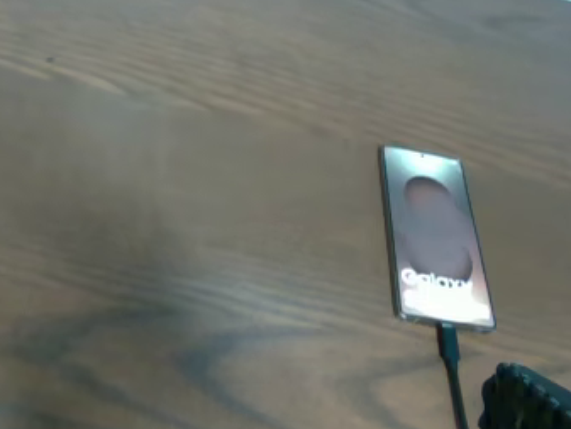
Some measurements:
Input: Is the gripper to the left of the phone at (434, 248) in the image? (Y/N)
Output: Y
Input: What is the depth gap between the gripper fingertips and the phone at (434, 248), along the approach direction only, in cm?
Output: 30.2 cm
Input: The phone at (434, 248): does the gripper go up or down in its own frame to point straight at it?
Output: down
